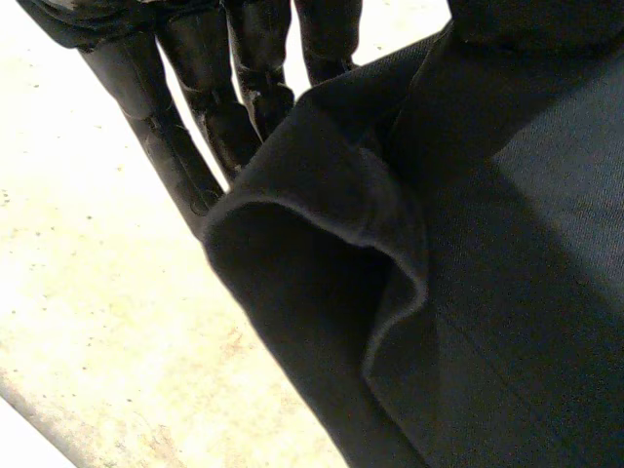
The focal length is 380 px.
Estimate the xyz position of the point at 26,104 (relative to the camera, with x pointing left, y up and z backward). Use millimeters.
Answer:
(520, 241, -690)

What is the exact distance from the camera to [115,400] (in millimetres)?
643

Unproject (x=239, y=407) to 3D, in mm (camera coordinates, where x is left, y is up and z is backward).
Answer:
(128, -297, -666)

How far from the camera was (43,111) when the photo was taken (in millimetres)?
692

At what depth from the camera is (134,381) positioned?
0.650m

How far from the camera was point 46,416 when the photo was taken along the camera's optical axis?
630 mm

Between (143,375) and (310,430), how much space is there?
0.305 m

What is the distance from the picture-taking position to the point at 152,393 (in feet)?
2.136

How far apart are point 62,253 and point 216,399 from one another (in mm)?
371

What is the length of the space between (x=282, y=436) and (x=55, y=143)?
0.664m

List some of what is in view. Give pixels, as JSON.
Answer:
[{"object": "folded hem", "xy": [322, 194]}]

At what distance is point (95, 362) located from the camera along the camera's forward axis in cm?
64.7

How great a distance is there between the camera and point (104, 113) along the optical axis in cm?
70.3

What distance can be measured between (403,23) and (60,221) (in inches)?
30.54

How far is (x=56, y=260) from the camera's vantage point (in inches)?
26.01
